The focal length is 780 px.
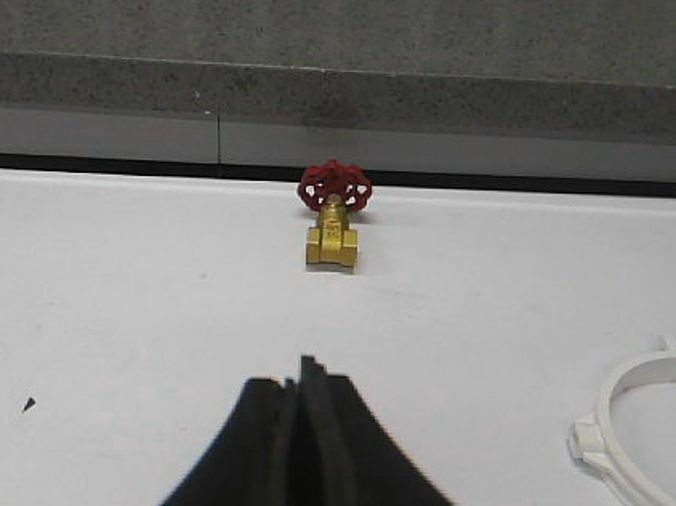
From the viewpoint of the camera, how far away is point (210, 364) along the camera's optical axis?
1.481 ft

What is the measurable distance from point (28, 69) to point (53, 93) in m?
0.023

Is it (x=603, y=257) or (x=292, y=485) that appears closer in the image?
(x=292, y=485)

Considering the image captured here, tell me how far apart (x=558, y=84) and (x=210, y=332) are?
0.955ft

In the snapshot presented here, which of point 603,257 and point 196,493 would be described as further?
point 603,257

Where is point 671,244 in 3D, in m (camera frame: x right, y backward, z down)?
(0.235, -0.573, -0.006)

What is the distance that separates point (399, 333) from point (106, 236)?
0.705 ft

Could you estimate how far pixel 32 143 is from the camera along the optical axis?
59.1cm

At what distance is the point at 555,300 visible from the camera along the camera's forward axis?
51.9cm

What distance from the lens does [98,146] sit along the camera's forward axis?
595 millimetres

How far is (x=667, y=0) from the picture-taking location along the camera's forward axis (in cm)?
64.8

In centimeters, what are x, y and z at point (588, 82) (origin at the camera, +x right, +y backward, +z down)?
(17.1, -55.1, -11.7)

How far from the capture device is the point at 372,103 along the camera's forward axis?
55.9 cm

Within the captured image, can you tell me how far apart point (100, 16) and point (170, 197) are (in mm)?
148

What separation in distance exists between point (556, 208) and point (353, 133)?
0.534 feet

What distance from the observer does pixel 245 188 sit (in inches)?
23.45

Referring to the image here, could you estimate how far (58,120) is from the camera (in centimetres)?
57.9

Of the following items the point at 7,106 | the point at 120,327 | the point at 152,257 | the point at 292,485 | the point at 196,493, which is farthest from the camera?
the point at 7,106

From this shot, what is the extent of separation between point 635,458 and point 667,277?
166 millimetres

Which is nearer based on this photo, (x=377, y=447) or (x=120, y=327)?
(x=377, y=447)

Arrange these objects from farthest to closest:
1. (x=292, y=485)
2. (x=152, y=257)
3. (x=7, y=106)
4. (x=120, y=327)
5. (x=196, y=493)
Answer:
(x=7, y=106)
(x=152, y=257)
(x=120, y=327)
(x=292, y=485)
(x=196, y=493)

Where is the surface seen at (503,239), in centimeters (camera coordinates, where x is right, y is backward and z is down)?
(11.7, -56.6, -1.0)

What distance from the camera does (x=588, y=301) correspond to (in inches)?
20.45
